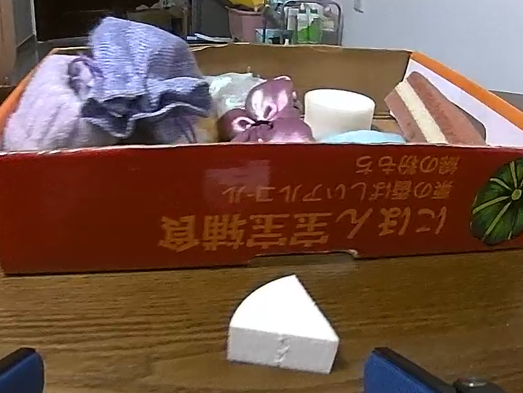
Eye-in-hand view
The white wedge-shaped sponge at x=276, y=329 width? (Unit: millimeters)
Something like 40mm.
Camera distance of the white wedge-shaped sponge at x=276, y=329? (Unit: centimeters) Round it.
Around 19cm.
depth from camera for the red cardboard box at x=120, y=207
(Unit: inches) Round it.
9in, roughly.
